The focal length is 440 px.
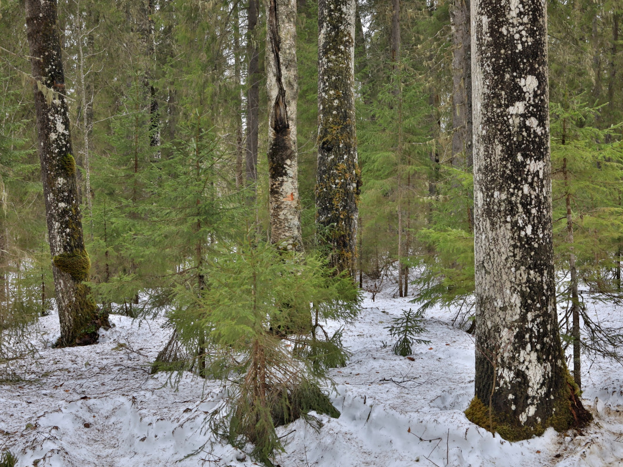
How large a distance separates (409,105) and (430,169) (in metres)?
2.03

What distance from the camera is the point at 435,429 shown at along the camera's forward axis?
3895 mm

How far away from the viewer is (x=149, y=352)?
7.26 meters

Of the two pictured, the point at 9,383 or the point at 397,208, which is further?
the point at 397,208

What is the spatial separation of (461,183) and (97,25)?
1222 cm

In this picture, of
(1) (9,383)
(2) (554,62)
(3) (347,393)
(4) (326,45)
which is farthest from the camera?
(2) (554,62)

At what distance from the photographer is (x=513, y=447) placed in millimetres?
3641

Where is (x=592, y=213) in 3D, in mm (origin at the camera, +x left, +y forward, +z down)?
(-3315, 5118, -230)

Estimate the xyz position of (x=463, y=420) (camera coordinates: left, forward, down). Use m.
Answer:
(-1.37, 3.92, 1.68)

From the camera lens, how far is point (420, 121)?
13.9 m

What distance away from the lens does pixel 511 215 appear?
3.80m

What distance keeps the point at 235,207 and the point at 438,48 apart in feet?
32.8

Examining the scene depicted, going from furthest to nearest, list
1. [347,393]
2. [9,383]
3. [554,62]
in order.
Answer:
[554,62] → [9,383] → [347,393]

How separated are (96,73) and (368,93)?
10.6 metres

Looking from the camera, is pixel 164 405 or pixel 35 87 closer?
pixel 164 405

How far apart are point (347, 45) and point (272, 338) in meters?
5.70

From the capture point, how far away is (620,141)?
15.9 feet

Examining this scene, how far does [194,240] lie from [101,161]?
20.8 feet

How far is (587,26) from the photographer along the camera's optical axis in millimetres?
18524

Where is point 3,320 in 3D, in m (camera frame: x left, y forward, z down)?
(4.29, 6.08, 1.21)

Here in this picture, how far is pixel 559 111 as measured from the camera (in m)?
4.90

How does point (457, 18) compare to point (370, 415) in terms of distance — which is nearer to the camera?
point (370, 415)

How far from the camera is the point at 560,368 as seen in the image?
12.7 ft
